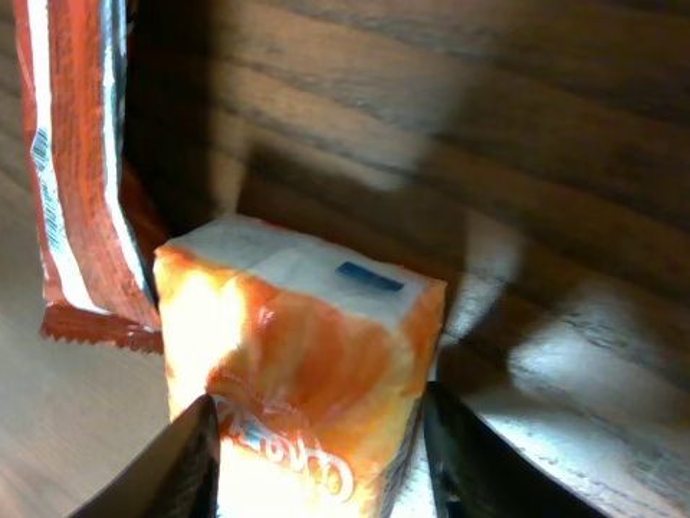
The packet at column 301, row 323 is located 30 millimeters from the end effector's fingertips.
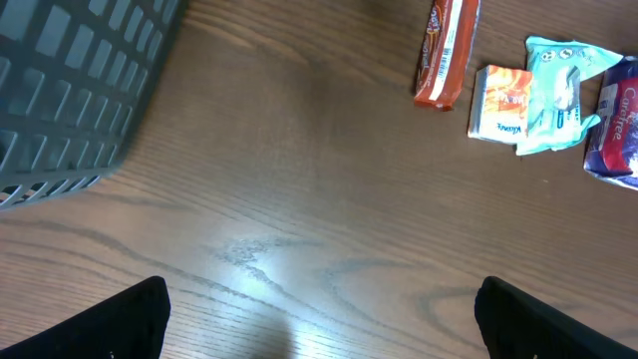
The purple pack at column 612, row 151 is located 380 millimeters from the end effector's fingertips.
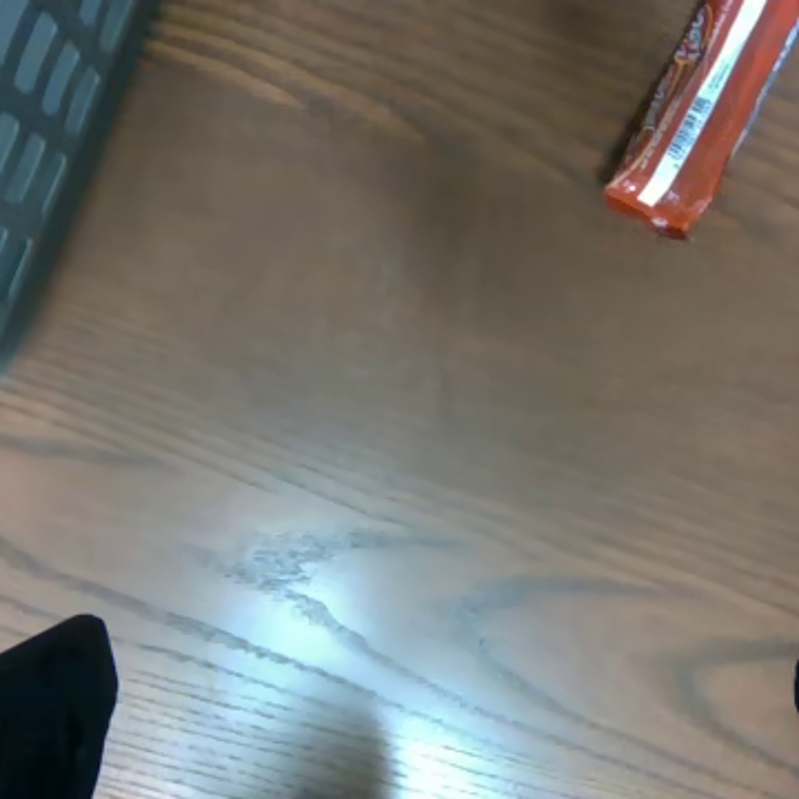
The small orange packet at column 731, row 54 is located 324 millimeters from the end effector's fingertips.
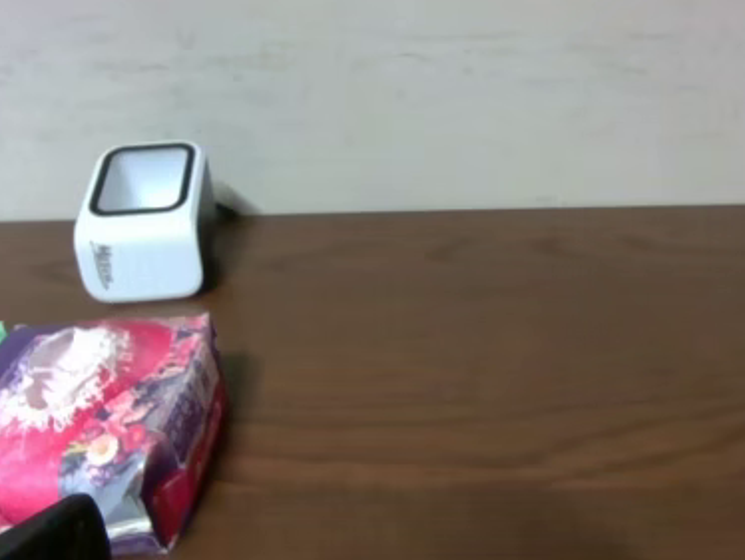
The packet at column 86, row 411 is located 244 millimeters from the end effector's fingertips.
